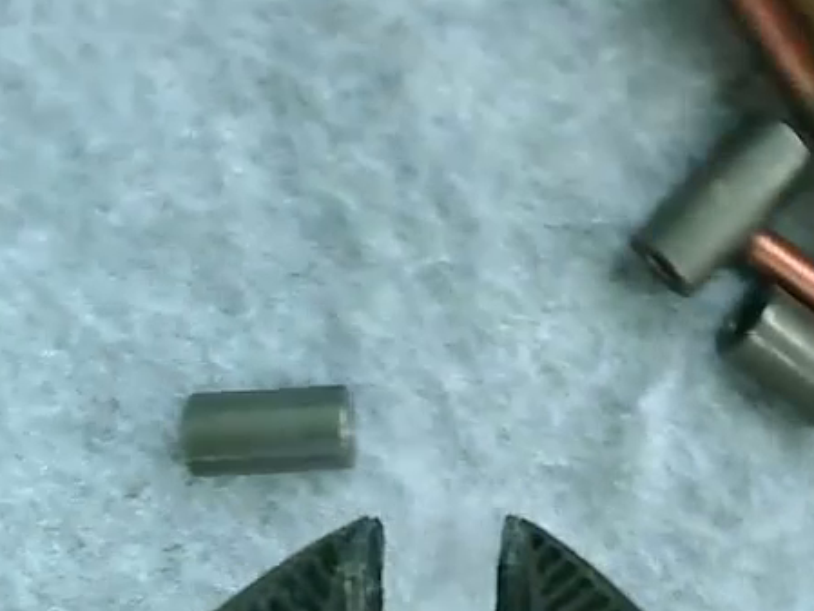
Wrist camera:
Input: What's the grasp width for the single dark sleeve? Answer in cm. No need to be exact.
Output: 2 cm
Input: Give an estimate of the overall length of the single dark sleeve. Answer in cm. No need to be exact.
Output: 4 cm
